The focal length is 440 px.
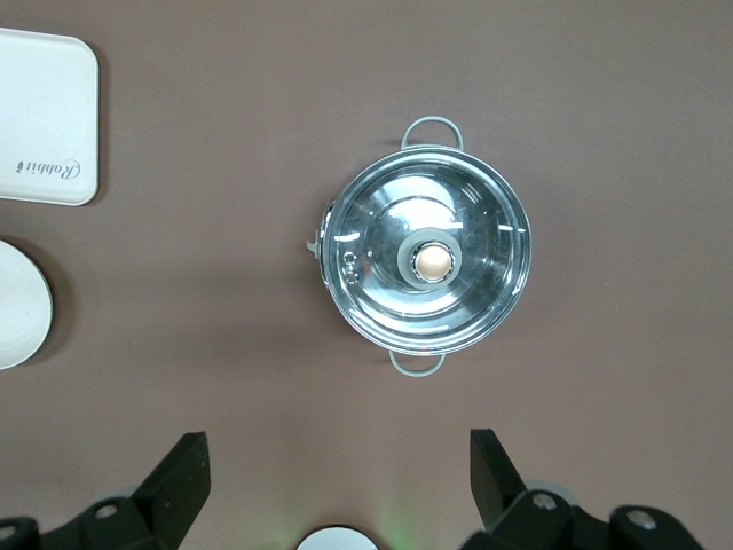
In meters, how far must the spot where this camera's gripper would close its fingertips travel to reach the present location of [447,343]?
0.392

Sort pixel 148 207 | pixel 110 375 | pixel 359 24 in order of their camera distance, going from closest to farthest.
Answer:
pixel 359 24 < pixel 148 207 < pixel 110 375

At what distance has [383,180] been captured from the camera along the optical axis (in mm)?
548

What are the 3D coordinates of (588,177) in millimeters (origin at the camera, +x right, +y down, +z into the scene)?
(307, -140, 618)

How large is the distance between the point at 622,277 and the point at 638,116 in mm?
226

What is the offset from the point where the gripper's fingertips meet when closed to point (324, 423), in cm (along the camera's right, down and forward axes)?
(-5.8, 16.5, 51.4)

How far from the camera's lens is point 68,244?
0.629m

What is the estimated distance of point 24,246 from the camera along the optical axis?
0.629m

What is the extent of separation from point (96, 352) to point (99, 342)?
17 millimetres

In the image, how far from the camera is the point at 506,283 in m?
0.538

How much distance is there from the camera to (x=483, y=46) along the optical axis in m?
0.588

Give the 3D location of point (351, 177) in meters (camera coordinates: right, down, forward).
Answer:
(-0.025, -0.139, 0.616)

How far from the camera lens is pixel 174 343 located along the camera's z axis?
655 mm

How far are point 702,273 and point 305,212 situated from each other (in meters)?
0.584

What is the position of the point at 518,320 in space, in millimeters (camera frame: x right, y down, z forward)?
(219, 64, 652)

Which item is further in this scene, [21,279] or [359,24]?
[21,279]

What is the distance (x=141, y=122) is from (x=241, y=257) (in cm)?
22.6

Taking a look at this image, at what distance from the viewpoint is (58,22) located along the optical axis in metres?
0.580

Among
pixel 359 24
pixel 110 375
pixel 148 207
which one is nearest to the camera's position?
pixel 359 24

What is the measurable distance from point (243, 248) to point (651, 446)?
695 mm

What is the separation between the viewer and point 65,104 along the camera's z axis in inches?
23.33

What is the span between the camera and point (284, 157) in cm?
61.1

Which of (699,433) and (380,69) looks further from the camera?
(699,433)

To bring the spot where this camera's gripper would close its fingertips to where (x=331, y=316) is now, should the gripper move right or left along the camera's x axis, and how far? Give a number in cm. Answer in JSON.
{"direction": "left", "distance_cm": 4.4}

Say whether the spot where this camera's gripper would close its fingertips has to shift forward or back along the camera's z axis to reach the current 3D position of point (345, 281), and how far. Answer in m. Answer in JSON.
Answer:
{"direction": "forward", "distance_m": 0.380}

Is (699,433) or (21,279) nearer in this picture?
(21,279)

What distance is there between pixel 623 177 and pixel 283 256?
1.618 ft
